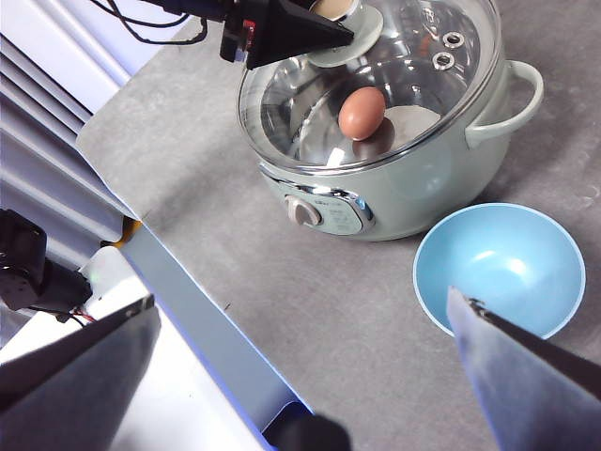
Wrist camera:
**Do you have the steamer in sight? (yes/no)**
Yes.

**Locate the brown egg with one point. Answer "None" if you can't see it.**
(x=362, y=114)

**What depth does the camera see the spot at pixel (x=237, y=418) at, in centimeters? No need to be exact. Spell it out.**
Forty-one centimetres.

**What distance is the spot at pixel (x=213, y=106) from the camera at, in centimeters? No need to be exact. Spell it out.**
Sixty-seven centimetres.

